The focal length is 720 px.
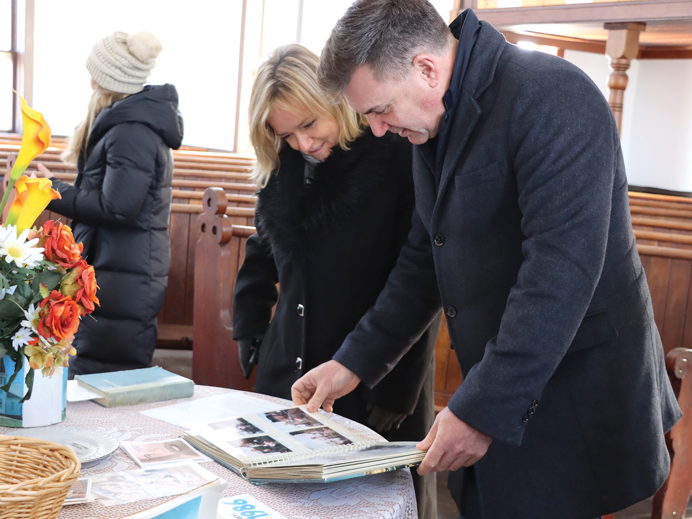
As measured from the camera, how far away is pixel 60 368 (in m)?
1.16

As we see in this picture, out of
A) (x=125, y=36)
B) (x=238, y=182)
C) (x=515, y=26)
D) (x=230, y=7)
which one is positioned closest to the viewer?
(x=125, y=36)

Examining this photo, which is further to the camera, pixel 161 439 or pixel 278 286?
pixel 278 286

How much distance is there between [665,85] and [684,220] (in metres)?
6.46

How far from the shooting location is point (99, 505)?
1.02 m

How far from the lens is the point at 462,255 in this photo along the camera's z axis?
4.29 feet

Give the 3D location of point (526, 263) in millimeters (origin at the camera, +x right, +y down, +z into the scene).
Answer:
(290, 6, 1168)

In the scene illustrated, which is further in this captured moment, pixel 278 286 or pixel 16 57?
pixel 16 57

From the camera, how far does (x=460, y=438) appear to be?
1169 millimetres

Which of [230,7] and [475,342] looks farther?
[230,7]

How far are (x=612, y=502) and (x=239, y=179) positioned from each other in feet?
13.4

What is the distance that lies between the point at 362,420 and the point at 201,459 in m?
0.70

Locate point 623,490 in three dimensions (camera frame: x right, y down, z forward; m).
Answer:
(0.49, 0.41, 1.28)

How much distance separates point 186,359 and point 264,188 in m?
2.92

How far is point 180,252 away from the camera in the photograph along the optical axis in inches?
158

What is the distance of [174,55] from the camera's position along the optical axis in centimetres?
899

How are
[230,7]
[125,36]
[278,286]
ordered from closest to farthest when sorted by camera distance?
[125,36]
[278,286]
[230,7]

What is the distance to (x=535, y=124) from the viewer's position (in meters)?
1.17

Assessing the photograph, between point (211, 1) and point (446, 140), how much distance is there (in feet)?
27.9

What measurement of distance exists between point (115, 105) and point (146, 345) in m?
0.94

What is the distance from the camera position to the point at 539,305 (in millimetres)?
1142

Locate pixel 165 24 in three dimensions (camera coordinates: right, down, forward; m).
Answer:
(-2.18, -2.84, 8.77)

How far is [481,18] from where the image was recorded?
7.11m
